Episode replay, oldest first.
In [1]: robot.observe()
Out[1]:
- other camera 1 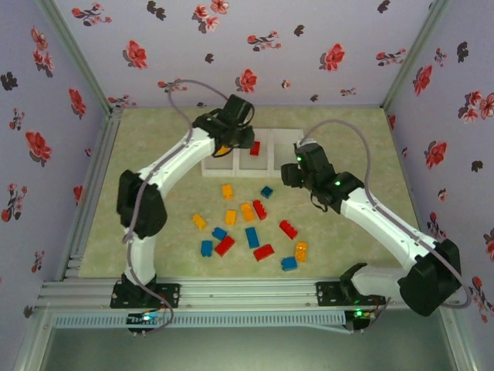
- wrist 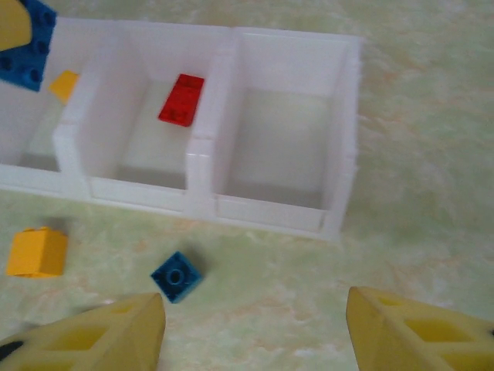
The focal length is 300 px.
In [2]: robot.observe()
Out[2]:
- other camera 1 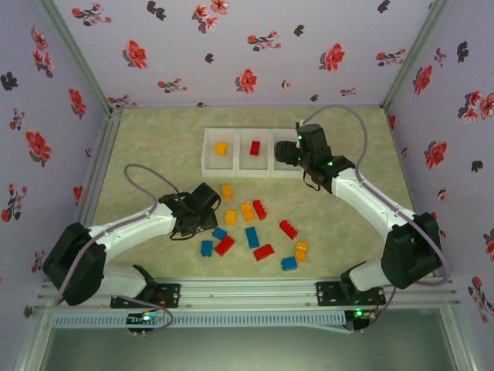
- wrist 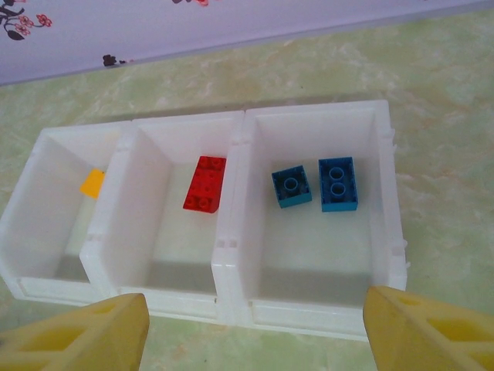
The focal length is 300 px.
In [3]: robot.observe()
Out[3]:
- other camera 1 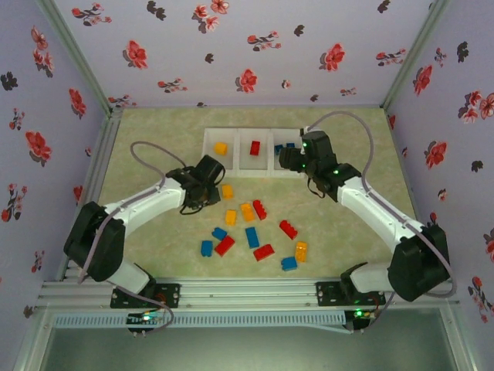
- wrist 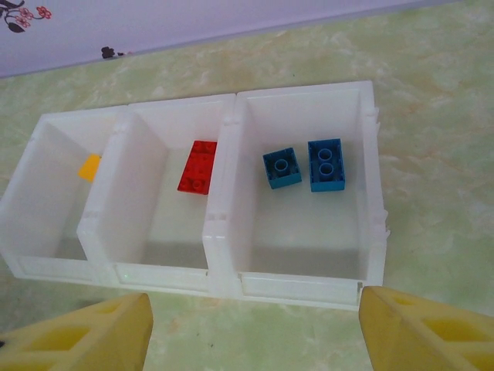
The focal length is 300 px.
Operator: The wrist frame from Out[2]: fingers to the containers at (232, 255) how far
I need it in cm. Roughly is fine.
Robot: 13 cm
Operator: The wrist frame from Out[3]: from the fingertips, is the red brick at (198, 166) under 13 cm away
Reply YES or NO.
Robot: NO
